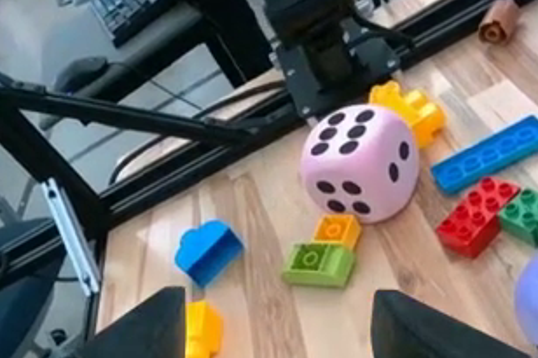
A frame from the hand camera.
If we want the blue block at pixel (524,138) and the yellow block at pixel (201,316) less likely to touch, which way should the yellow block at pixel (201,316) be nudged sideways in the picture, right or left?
Left.
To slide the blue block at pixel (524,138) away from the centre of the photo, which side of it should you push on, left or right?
Left.
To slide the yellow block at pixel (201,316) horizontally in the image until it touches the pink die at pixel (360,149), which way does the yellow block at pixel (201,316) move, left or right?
Right.
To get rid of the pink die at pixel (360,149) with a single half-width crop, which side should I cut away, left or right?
Right.
